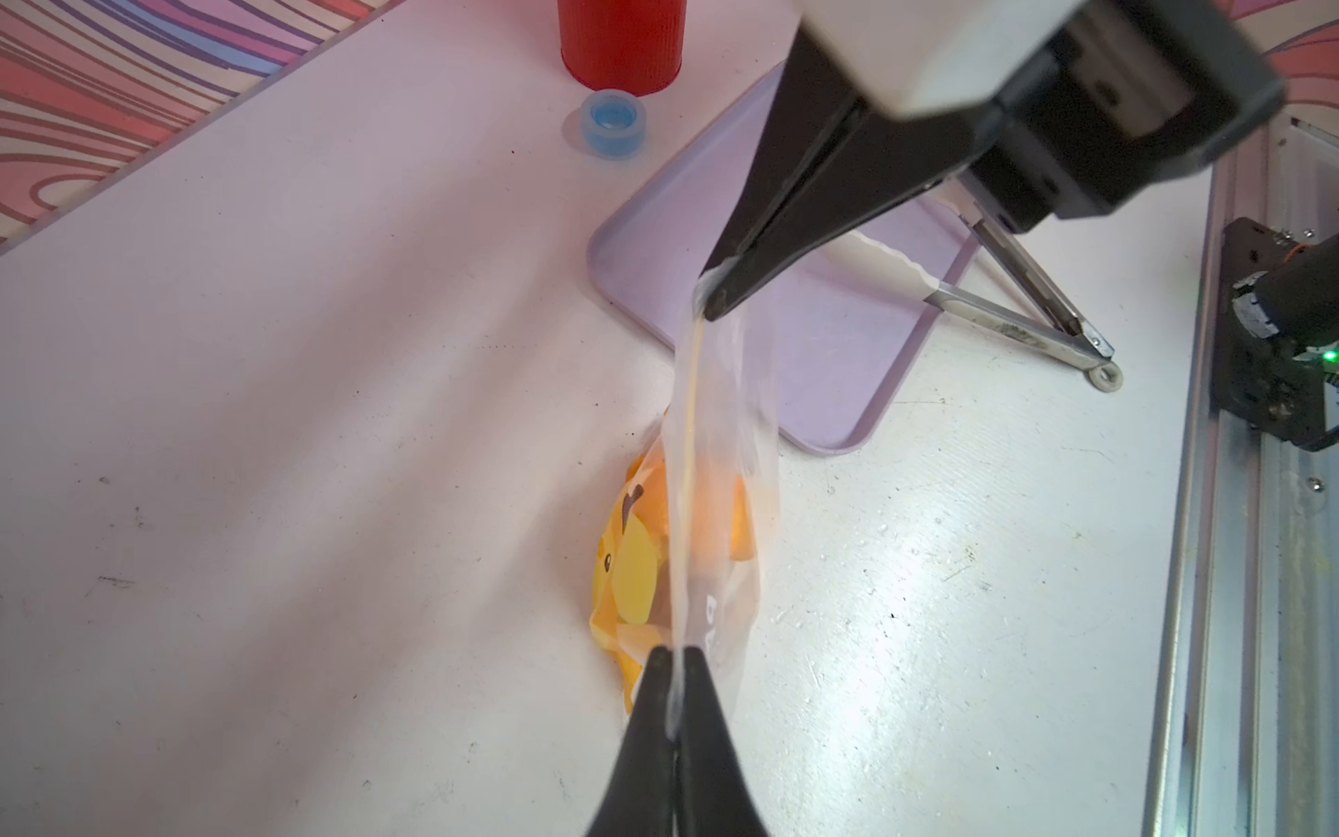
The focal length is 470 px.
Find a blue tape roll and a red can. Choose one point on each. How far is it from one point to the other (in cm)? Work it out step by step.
Blue tape roll: at (611, 109), depth ≈ 37.3 cm
Red can: at (621, 36), depth ≈ 36.6 cm
Gap across the image ≈ 5.0 cm
Depth gap = 37.3 − 36.6 = 0.7 cm
Straight-line distance = √(gap across the image² + depth gap²) = √(5.0² + 0.7²) = 5.0 cm
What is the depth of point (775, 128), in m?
0.124
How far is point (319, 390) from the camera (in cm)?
27.4
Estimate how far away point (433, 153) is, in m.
0.354
